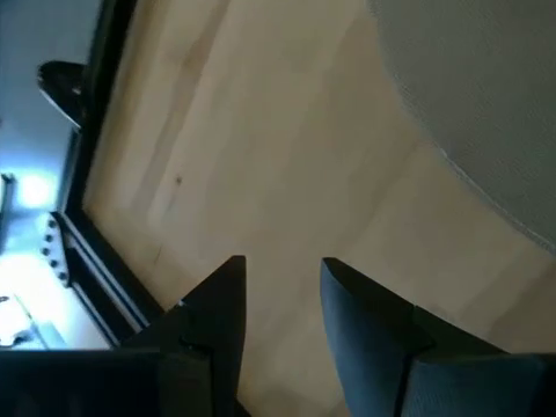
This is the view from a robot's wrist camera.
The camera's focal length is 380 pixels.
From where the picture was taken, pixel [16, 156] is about 2.322 m away.
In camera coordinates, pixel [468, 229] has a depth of 0.189 m.
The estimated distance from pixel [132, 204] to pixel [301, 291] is 0.184 m.
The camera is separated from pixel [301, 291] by 0.249 m.
